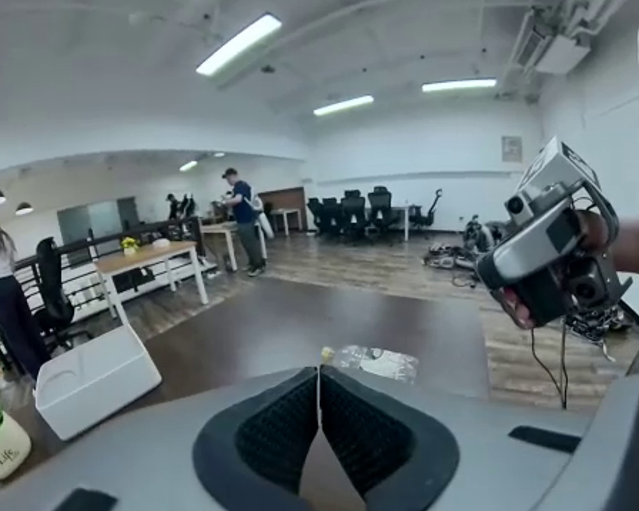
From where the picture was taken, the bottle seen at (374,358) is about 0.3m away.
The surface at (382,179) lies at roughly 5.0m from the camera.
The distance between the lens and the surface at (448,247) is 3.2m.
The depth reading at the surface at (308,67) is 3.1m.
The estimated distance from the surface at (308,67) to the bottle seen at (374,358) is 4.5m.
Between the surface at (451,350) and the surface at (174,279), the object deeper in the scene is the surface at (174,279).
